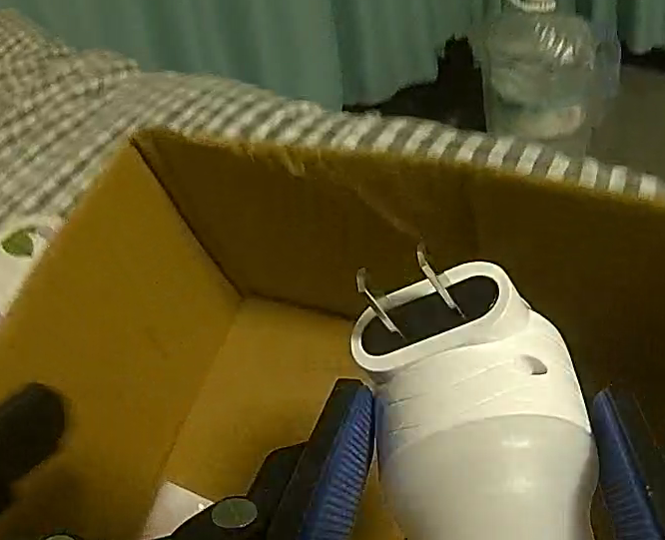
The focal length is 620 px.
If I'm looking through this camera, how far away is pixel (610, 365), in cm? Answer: The camera is 21.0 cm from pixel (610, 365).
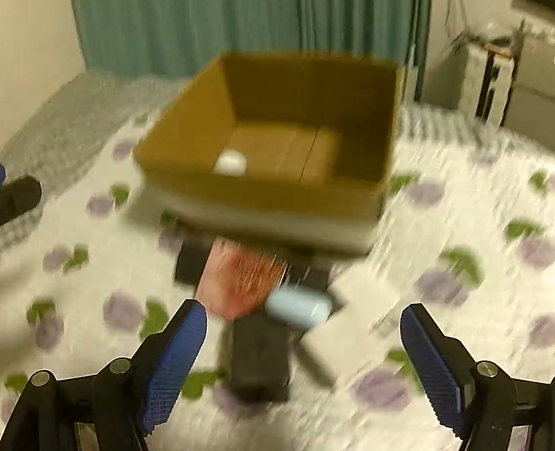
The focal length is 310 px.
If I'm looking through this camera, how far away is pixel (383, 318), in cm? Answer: The camera is 23.9 cm from pixel (383, 318).
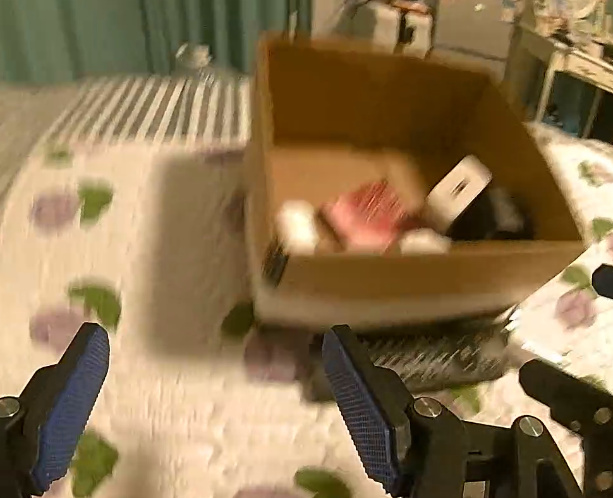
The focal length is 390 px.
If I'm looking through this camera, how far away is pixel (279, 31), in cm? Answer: The camera is 185.9 cm from pixel (279, 31).
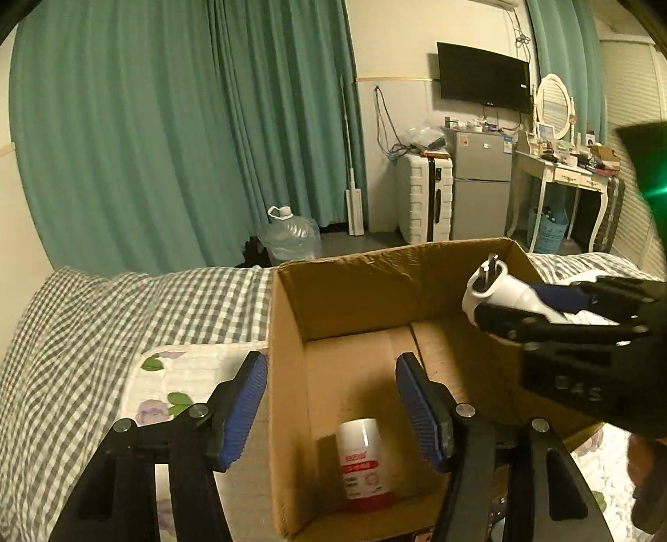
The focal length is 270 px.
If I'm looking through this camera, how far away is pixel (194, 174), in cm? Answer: The camera is 131.3 cm from pixel (194, 174).
